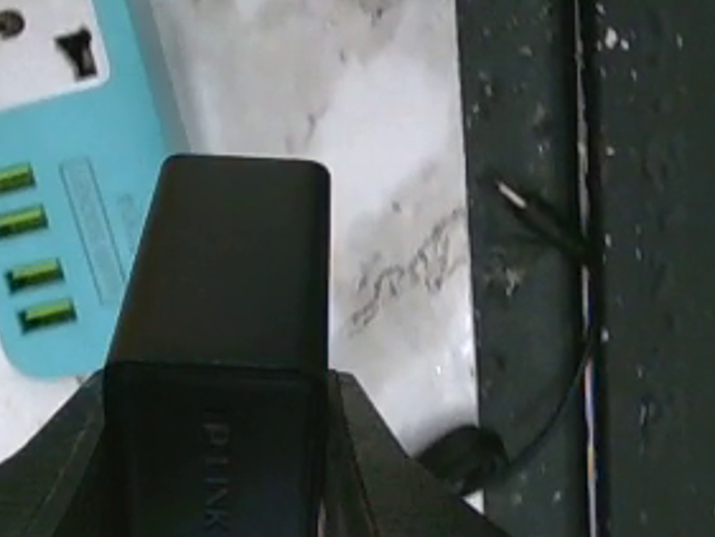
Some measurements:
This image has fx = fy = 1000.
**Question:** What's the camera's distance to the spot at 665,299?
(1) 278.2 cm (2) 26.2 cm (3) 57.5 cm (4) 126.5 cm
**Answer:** 2

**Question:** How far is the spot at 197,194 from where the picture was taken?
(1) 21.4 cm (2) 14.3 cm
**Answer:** 2

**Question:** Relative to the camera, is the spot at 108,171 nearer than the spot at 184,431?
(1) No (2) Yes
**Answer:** 1

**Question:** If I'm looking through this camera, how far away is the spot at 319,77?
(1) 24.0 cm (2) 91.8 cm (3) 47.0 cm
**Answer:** 1

